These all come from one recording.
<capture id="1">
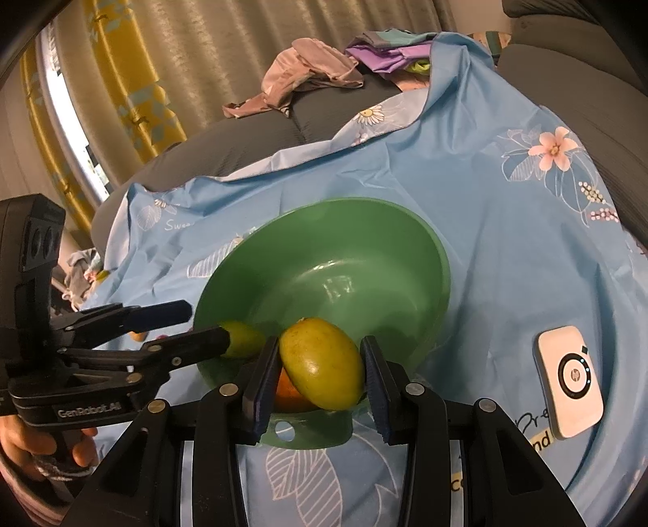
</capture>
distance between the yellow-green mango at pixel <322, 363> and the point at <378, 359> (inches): 0.9
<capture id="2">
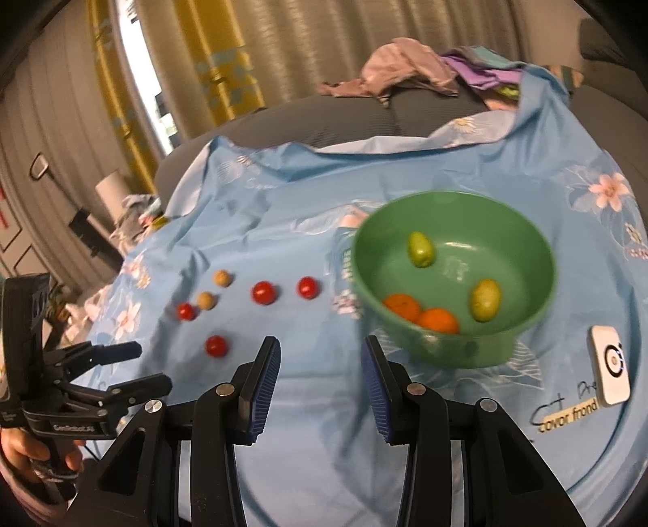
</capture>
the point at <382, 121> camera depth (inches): 21.1
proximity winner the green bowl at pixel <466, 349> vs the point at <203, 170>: green bowl at pixel <466, 349>
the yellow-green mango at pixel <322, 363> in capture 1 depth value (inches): 3.7
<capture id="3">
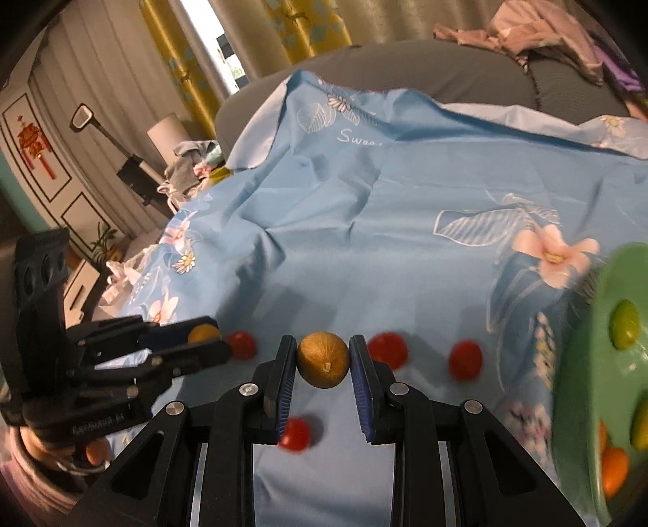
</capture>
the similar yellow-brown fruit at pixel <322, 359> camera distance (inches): 4.2
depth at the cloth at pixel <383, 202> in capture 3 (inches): 10.9
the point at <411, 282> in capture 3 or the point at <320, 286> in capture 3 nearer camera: point at <411, 282> in capture 3
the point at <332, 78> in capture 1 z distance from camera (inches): 17.3
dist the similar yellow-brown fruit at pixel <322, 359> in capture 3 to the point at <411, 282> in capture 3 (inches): 5.4
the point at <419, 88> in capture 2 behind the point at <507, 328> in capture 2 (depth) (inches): 11.4
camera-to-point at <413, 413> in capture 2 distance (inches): 2.7
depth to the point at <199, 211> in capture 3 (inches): 17.3
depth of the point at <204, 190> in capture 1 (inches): 20.9
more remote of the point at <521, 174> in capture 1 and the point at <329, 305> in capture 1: point at <521, 174> in capture 1
